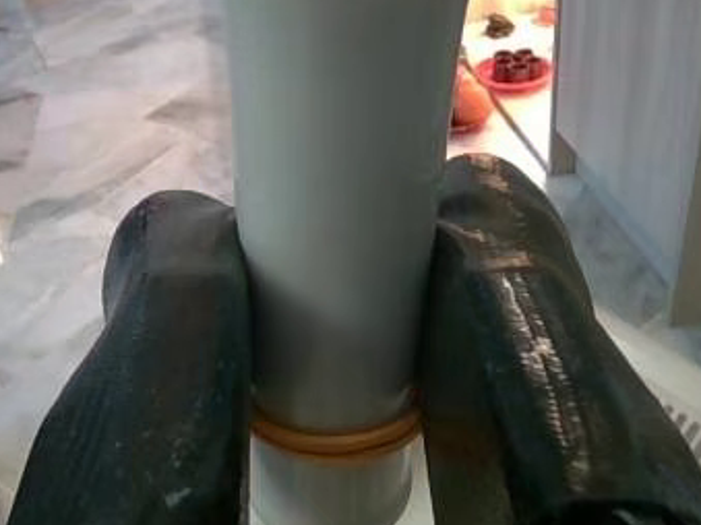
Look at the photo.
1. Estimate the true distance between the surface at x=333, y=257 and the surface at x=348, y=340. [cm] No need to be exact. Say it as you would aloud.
One centimetre
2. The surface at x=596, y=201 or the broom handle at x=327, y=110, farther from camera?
The surface at x=596, y=201
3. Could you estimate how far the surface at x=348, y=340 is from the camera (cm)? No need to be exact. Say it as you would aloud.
Nine centimetres
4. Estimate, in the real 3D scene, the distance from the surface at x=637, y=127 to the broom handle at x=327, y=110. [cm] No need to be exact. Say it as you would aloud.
One hundred fourteen centimetres
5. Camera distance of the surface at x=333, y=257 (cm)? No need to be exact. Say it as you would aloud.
Eight centimetres
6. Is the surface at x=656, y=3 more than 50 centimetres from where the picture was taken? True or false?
True
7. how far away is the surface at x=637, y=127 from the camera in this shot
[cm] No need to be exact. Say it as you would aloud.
One hundred thirteen centimetres
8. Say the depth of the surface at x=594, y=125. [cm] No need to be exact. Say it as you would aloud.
One hundred twenty-six centimetres
